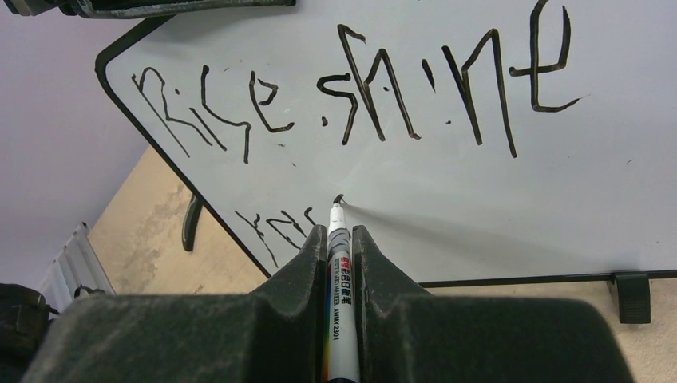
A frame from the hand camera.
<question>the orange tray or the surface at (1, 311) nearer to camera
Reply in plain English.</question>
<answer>This image doesn't seem to have an orange tray in it.</answer>
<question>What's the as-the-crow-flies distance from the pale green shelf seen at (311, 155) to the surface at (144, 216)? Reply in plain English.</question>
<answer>There isn't a pale green shelf in this view.</answer>
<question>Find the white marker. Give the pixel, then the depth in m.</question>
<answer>(338, 275), 0.112 m</answer>
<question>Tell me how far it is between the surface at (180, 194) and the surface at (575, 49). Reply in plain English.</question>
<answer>The surface at (180, 194) and the surface at (575, 49) sit about 0.481 m from each other.</answer>
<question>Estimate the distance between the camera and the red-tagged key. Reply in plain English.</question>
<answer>The camera can't see the red-tagged key from here.</answer>
